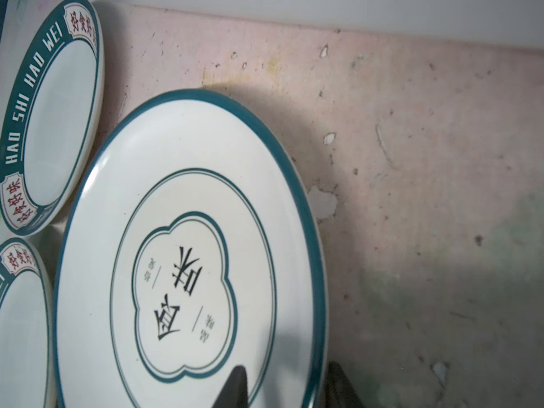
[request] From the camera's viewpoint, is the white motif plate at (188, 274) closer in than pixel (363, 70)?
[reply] nope
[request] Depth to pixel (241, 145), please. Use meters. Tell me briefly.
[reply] The z-distance from the camera to pixel (241, 145) is 0.115 meters.
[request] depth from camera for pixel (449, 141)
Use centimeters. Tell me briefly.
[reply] The distance between the lens and pixel (449, 141) is 8.6 centimeters.
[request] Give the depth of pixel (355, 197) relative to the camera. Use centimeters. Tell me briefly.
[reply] In this image, the depth of pixel (355, 197) is roughly 9.9 centimeters.
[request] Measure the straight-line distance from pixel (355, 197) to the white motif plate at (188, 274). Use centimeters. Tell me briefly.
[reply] The distance from pixel (355, 197) to the white motif plate at (188, 274) is 8.5 centimeters.
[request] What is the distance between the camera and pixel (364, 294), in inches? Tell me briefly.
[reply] Looking through the camera, pixel (364, 294) is about 3.6 inches away.
